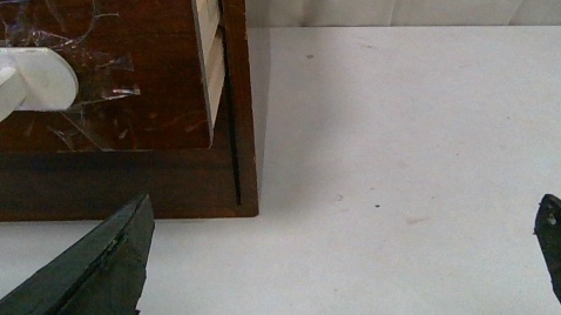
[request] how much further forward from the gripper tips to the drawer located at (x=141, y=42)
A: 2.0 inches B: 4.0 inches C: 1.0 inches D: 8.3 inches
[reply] B
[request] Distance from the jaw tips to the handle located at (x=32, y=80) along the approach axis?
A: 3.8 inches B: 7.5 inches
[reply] A
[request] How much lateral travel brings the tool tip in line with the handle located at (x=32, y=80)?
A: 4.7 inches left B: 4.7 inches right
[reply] A
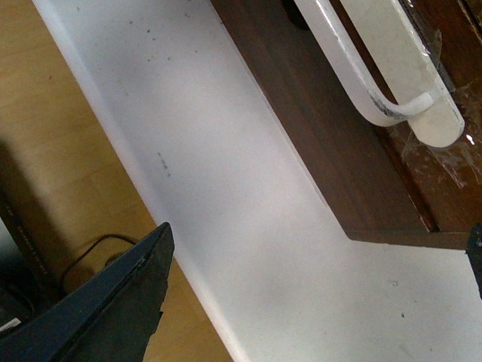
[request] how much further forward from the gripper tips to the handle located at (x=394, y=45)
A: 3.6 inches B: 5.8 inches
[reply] A
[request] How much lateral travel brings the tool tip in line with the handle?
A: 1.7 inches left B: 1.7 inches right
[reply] B
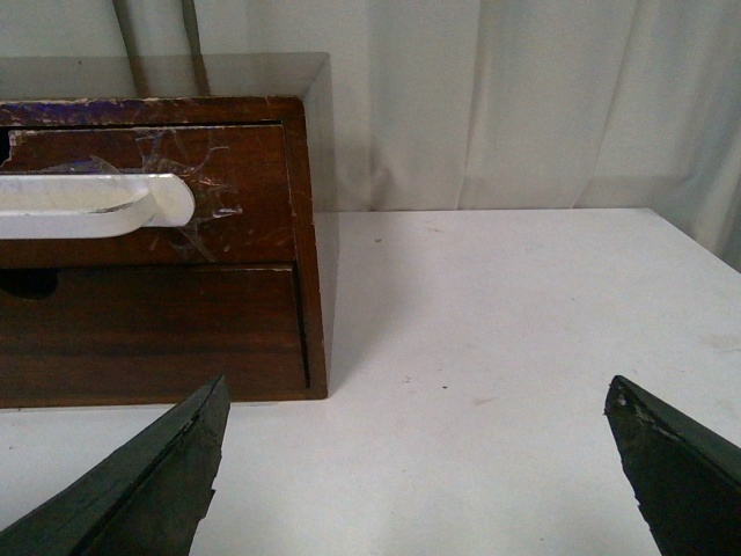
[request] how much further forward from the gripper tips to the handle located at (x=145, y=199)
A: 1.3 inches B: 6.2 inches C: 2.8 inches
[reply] B
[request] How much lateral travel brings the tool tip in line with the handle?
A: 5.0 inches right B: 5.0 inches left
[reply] B
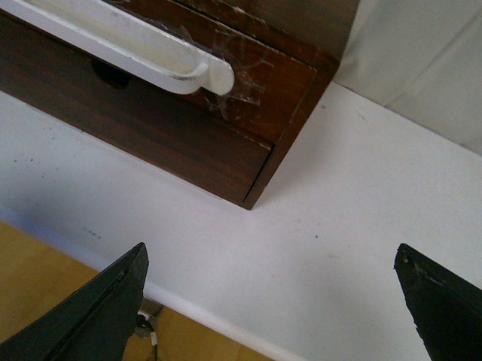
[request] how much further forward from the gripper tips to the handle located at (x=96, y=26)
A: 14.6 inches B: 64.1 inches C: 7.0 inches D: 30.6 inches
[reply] C
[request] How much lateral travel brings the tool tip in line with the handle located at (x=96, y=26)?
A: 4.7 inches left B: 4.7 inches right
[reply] A
